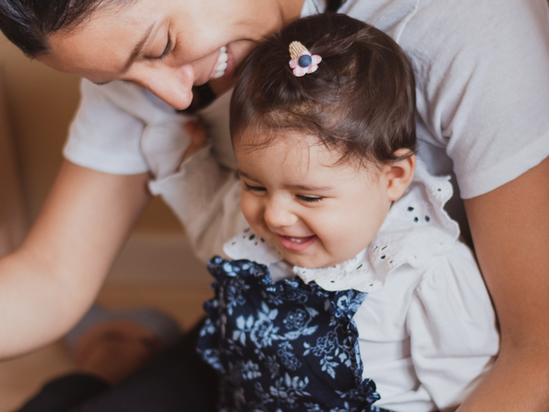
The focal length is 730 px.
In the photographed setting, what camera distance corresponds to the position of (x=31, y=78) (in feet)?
5.33

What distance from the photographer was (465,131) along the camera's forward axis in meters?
0.73

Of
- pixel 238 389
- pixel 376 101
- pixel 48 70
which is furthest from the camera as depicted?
pixel 48 70

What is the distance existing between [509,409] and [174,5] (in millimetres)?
504

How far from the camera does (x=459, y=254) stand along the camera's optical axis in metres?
0.78

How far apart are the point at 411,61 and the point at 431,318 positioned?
27cm

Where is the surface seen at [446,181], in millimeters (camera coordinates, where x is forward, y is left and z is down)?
(777, -184, -26)

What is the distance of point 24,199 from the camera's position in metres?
1.77

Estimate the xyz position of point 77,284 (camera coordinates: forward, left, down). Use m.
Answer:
(0.98, 0.26, 0.10)

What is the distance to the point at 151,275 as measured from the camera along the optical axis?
6.03ft

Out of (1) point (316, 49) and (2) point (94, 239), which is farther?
(2) point (94, 239)

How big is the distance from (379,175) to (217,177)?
1.00 ft

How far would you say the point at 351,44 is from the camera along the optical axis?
0.71 m

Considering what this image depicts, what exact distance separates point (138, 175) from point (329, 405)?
0.41 metres

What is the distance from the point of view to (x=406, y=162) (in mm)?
752

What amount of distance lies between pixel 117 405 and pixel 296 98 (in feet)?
1.80

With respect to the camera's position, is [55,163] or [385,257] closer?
[385,257]

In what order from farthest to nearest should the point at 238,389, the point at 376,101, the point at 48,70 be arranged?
the point at 48,70 → the point at 238,389 → the point at 376,101

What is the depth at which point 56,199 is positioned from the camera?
0.97 metres

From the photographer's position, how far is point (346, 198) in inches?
28.4

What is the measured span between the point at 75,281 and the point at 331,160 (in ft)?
1.46

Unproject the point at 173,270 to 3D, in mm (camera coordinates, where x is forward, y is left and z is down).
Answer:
(1818, 250, 160)
